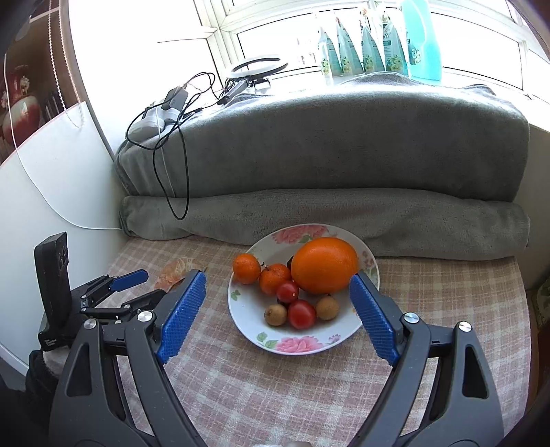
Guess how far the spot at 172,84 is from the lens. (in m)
0.556m.
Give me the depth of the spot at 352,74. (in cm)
45.5cm.
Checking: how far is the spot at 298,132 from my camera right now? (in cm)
24.6cm.
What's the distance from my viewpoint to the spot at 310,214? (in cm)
28.9cm.
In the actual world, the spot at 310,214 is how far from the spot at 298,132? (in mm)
110mm.
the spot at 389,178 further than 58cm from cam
No.
